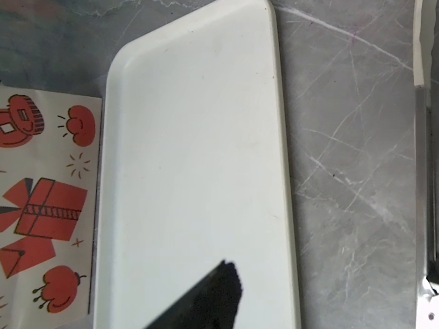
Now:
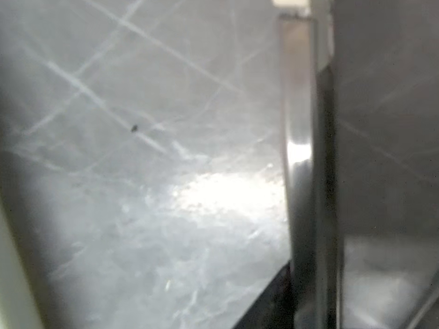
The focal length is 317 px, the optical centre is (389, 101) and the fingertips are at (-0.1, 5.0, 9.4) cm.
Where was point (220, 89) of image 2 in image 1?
[360, 153]
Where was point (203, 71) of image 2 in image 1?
[355, 148]
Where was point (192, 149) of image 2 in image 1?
[352, 179]
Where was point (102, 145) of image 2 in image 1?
[323, 184]
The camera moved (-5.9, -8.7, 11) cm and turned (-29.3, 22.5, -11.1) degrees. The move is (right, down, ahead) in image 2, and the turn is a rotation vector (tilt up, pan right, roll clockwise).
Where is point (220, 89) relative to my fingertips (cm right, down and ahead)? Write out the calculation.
In image 1: (360, 153)
Lens distortion: small, but non-square pixels can throw off triangulation
Estimated depth ≈ 8.3 cm
Right of the camera = (x - centre x) × depth / focal length = (220 - 389) × 8.3 / 317 = -4.4 cm
Down from the camera = (y - centre y) × depth / focal length = (89 - 101) × 8.3 / 317 = -0.3 cm
From the fingertips = (right, down, depth) - fingertips = (-4.4, -0.3, 8.3) - (-0.1, 5.0, 9.4) = (-4.3, -5.3, -1.1) cm
Would closing now pinch that exact spot? no
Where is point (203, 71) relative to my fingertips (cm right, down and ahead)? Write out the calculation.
In image 1: (355, 148)
Lens distortion: small, but non-square pixels can throw off triangulation
Estimated depth ≈ 8.1 cm
Right of the camera = (x - centre x) × depth / focal length = (203 - 389) × 8.1 / 317 = -4.8 cm
Down from the camera = (y - centre y) × depth / focal length = (71 - 101) × 8.1 / 317 = -0.8 cm
From the fingertips = (right, down, depth) - fingertips = (-4.8, -0.8, 8.1) - (-0.1, 5.0, 9.4) = (-4.7, -5.8, -1.3) cm
Would closing now pinch that exact spot? no
